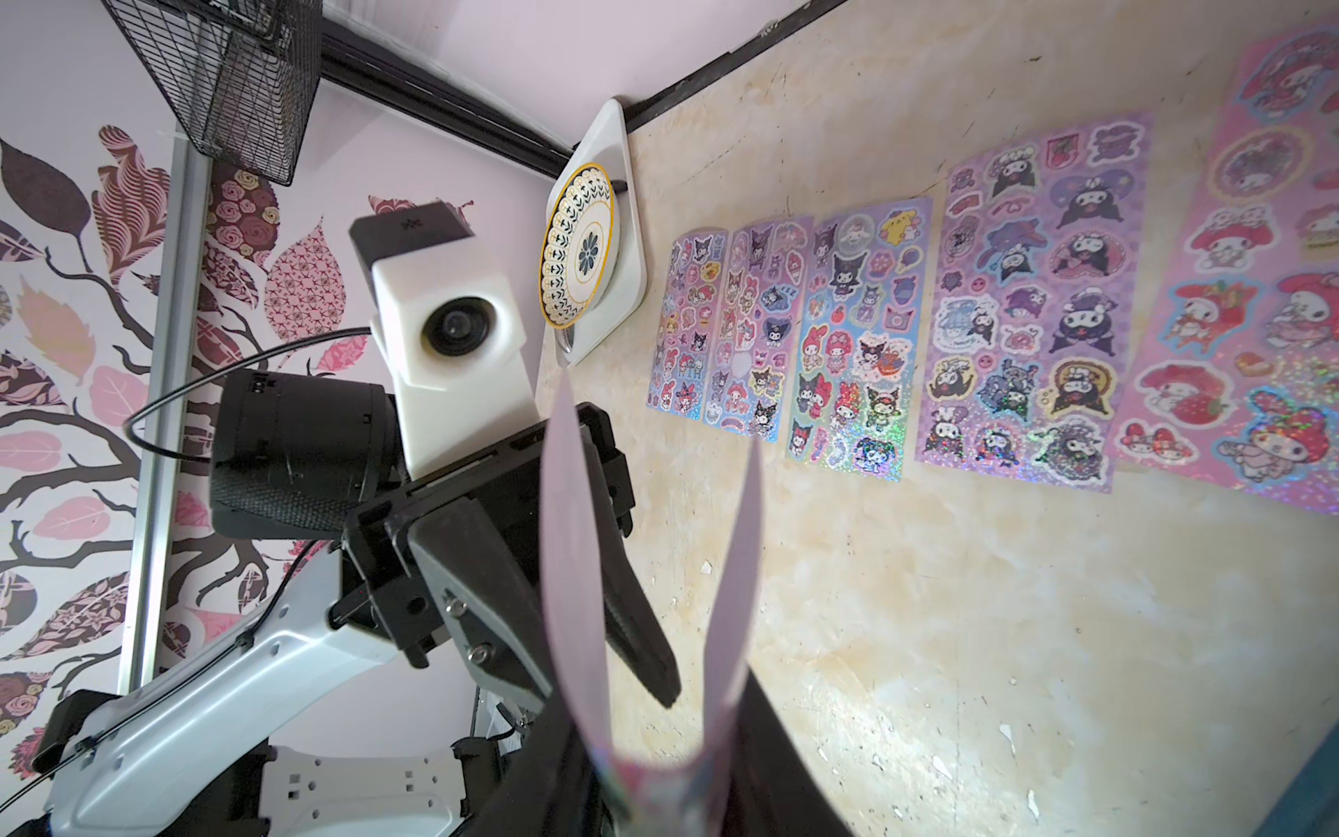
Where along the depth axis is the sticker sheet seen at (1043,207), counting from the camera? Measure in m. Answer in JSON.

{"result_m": 0.243}

